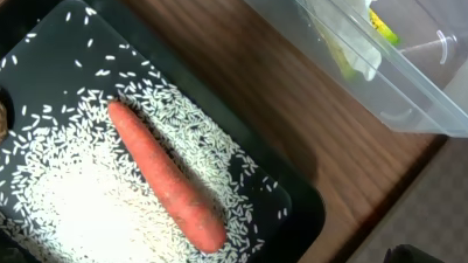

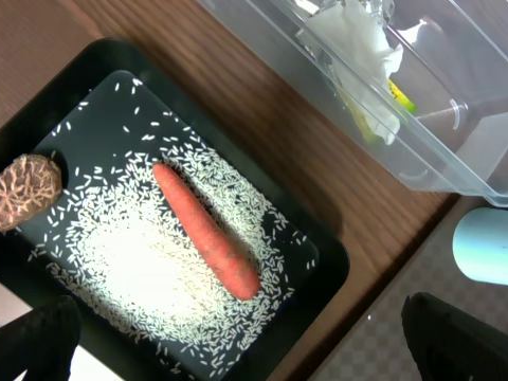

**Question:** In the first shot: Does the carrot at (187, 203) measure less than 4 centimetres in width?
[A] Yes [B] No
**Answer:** [A] Yes

